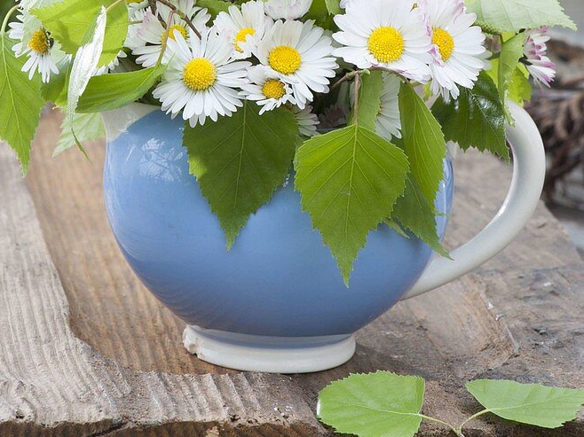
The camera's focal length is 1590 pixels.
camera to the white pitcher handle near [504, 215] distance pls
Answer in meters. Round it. It's about 0.51 m away.
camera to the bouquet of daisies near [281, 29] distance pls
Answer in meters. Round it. It's about 0.47 m away.
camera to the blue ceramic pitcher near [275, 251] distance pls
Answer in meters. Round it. It's about 0.48 m away.
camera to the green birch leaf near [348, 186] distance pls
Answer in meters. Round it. It's about 0.46 m away.
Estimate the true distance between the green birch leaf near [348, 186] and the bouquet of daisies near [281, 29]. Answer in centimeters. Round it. Around 5 cm.
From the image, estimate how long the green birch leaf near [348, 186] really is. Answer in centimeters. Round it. 5 cm, roughly.
